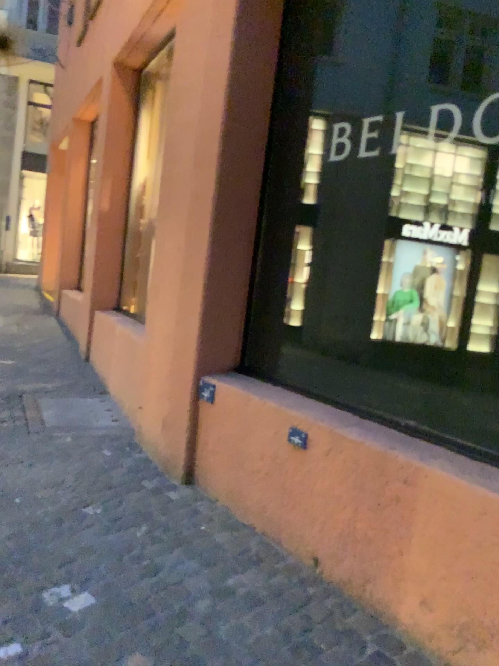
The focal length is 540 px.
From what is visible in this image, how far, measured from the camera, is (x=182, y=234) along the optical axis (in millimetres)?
3215

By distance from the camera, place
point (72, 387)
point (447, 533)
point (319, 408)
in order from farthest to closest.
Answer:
point (72, 387)
point (319, 408)
point (447, 533)

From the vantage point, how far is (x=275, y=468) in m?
2.58

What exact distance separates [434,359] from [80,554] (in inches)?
67.9

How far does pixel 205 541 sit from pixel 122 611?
61cm

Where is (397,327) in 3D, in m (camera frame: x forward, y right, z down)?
(2.41, 0.66, 0.01)

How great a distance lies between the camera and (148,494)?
9.76ft

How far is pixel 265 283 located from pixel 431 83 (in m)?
1.33

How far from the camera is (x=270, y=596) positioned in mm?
2158

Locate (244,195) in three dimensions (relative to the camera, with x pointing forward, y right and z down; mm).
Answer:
(3102, -24, -744)

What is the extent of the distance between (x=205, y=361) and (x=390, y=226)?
1292mm

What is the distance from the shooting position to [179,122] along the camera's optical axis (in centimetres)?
342

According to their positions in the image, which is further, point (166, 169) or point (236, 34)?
point (166, 169)

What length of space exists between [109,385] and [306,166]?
291cm

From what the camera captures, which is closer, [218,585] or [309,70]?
[218,585]

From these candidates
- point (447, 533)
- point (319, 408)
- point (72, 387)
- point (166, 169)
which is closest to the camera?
point (447, 533)

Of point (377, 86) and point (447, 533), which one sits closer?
point (447, 533)

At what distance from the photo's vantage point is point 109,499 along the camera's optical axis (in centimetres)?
288

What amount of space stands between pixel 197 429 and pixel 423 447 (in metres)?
1.40

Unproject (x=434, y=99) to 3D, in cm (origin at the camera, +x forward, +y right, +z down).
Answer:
(230, 79, -96)

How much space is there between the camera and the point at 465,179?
7.15ft

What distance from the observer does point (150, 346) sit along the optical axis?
3.53 m

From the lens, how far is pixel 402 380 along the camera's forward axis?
2.38m
